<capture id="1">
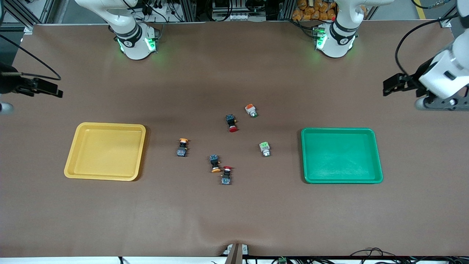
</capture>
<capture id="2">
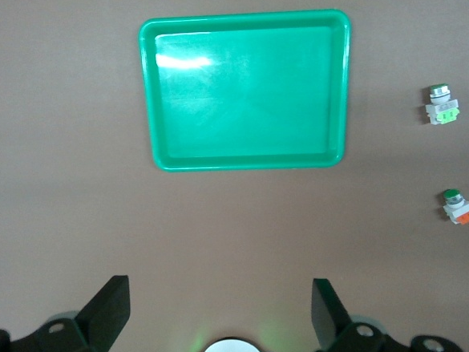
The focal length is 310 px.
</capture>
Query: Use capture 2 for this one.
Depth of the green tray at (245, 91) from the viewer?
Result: The distance from the camera to the green tray at (245, 91) is 53.9 centimeters.
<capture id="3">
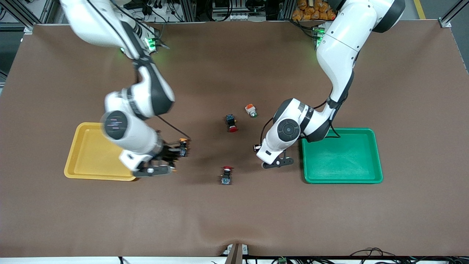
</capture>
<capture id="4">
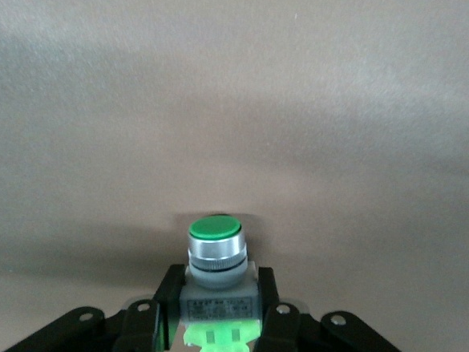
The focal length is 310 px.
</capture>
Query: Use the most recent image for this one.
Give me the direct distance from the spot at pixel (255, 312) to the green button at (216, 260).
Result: A string stretched from the spot at pixel (255, 312) to the green button at (216, 260) would measure 3.0 centimeters.
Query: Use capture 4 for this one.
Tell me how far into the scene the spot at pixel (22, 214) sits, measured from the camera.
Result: The z-distance from the camera to the spot at pixel (22, 214) is 15.3 centimeters.
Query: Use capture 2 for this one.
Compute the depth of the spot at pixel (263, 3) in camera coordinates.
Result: The spot at pixel (263, 3) is at a depth of 49.8 centimeters.
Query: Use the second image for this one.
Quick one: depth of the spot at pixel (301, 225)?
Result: The spot at pixel (301, 225) appears at a camera distance of 61.1 centimeters.
